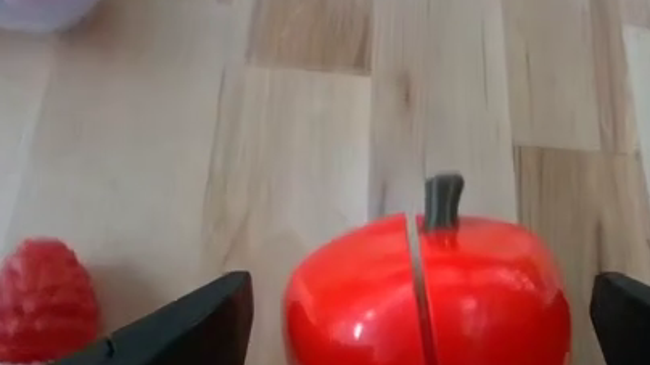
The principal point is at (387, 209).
**Quick one: the small red toy raspberry relative to the gripper fingertips, in meters, axes x right, y down, z forward?**
[-0.082, 0.002, -0.003]

**Compute the offset of the red toy apple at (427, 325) from the fingertips (where they meet when closed) in the camera frame, x right, y down, z forward, in meters.**
[-0.003, 0.000, -0.024]

